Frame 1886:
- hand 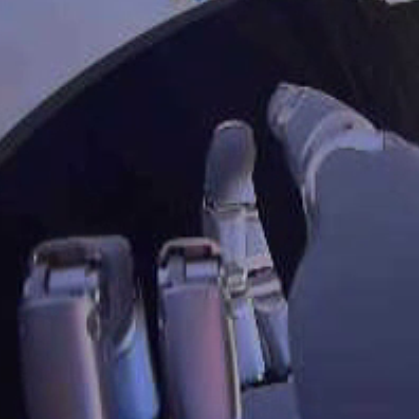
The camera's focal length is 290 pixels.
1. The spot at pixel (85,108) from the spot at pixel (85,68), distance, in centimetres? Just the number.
3.1
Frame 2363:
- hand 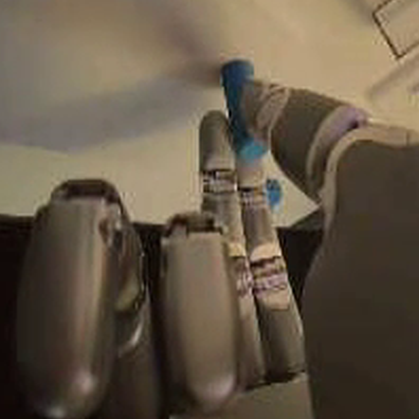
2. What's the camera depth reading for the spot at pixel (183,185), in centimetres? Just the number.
24.5
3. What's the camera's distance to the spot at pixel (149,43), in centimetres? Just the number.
12.0
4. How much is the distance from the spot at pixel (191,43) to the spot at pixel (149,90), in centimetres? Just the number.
3.1
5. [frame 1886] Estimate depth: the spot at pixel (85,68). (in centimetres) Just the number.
22.0
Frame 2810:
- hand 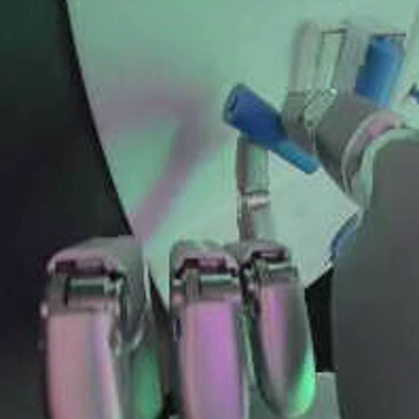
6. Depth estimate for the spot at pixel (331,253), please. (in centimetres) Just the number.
36.5
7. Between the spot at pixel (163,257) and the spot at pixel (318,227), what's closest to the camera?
spot at pixel (163,257)
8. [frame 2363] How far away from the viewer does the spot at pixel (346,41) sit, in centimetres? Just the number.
13.4
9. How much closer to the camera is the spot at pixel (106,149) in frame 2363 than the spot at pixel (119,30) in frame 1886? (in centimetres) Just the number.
4.2
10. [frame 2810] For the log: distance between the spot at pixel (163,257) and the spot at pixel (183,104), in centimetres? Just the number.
8.7
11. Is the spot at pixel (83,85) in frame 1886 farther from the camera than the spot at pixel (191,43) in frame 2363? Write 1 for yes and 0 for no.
1
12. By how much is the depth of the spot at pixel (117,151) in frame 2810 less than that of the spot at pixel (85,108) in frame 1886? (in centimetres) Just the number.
11.0
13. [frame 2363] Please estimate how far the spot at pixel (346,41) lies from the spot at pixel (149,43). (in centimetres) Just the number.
10.2
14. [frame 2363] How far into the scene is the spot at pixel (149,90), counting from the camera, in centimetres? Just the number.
14.3
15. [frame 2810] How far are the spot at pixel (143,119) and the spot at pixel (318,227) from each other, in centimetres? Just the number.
22.4
